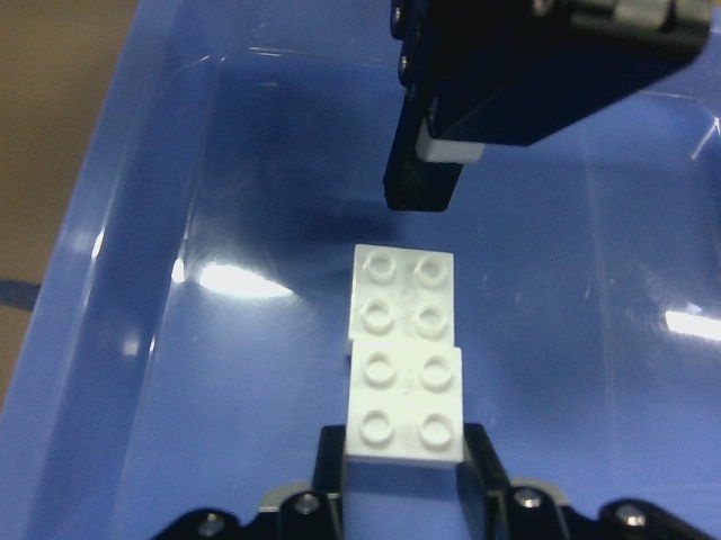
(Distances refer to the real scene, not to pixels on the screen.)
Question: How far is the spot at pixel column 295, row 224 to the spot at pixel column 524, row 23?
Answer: 12.1 cm

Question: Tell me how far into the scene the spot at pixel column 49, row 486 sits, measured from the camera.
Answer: 12.8 cm

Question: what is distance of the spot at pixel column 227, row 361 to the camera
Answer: 16.8 cm

